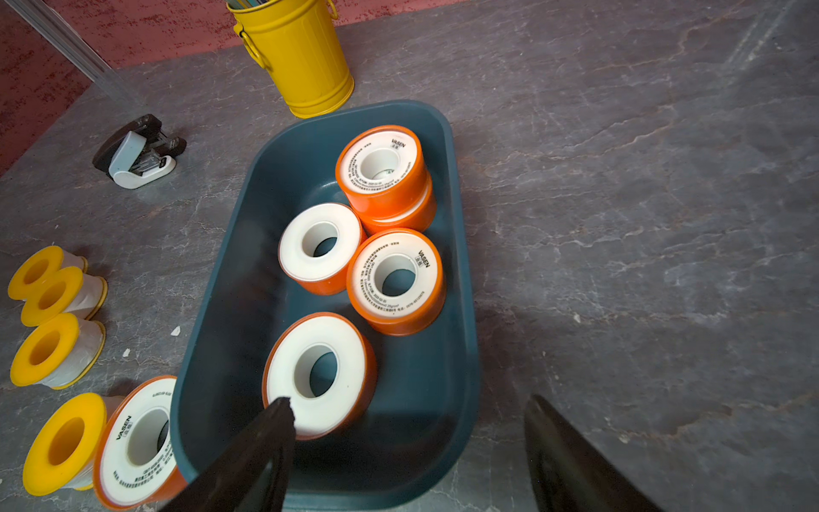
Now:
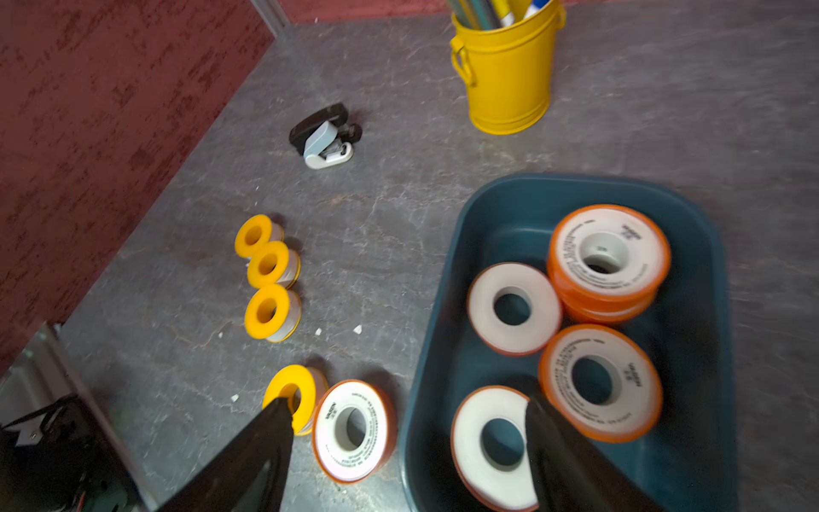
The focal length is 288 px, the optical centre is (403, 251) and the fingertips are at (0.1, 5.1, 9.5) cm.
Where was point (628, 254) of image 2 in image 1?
[399, 160]
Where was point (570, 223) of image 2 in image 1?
[352, 150]
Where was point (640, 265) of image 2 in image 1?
[406, 163]
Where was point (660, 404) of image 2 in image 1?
[440, 272]
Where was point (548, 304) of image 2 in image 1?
[350, 227]
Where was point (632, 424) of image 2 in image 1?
[424, 298]
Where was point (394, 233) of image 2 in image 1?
[218, 224]
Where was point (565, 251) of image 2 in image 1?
[350, 171]
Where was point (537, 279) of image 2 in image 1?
[340, 211]
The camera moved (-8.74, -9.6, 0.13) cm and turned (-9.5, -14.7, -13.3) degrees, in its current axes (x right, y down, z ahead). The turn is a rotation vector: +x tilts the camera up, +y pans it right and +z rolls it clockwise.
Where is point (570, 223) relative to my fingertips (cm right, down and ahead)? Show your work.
Same point in image 1: (352, 150)
Lens distortion: small
With the camera's turn undone = (352, 150) rotated by (9.5, 14.7, 13.3) degrees = (457, 92)
Disparity in y = 92 - 223 = -131 px
Pixels from centre = 92 - 251 = -159 px
Depth = (focal length × move down - pixels from centre × move ahead) / disparity = (288 × (-9.6) - (-159) × 0.13) / (-131) = (-2764.8 - (-20.67)) / (-131) = -2744.13 / (-131) = 20.9 cm
Right of the camera = (x - centre x) × depth / focal length = (570 - 403) × 20.9 / 288 = 12.1 cm
Down from the camera = (y - centre y) × depth / focal length = (223 - 251) × 20.9 / 288 = -2.0 cm
From the fingertips = (right, down, depth) - fingertips = (12.1, -2.0, 20.9) - (0.1, 5.1, 9.5) = (12.0, -7.1, 11.4) cm
If I closed now, would that point be between the fingertips? no
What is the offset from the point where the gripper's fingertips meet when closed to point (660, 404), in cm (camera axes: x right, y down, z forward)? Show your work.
Same point in image 1: (440, 272)
Lens distortion: small
With the camera's turn undone = (440, 272) rotated by (9.5, 14.7, 13.3) degrees = (518, 242)
Disparity in y = 242 - 404 = -162 px
Pixels from centre = 242 - 251 = -9 px
Depth = (focal length × move down - pixels from centre × move ahead) / disparity = (288 × (-9.6) - (-9) × 0.13) / (-162) = (-2764.8 - (-1.17)) / (-162) = -2763.63 / (-162) = 17.1 cm
Right of the camera ≈ 15.3 cm
Down from the camera ≈ 8.6 cm
From the fingertips = (right, down, depth) - fingertips = (15.3, 8.6, 17.1) - (0.1, 5.1, 9.5) = (15.2, 3.5, 7.6) cm
If I closed now, would that point be between the fingertips? no
